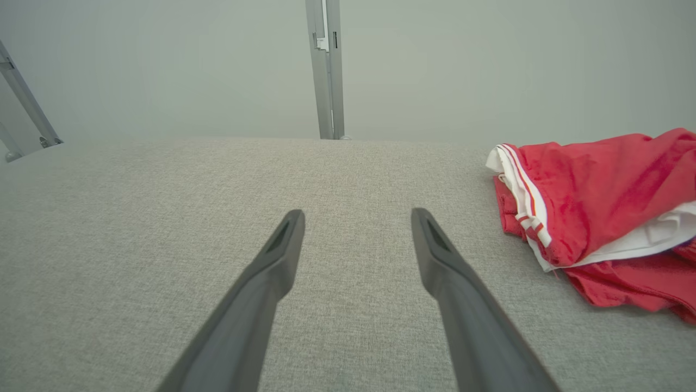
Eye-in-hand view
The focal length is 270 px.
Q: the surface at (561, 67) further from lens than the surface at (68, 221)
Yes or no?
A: yes
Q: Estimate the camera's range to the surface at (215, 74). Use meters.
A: about 0.656 m
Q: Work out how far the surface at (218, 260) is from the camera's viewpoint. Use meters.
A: about 0.237 m
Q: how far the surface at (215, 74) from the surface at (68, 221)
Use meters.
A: about 0.497 m
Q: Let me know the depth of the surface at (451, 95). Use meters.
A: about 0.608 m
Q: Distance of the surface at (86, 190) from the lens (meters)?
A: about 0.330 m
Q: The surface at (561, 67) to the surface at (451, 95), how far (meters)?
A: about 0.221 m
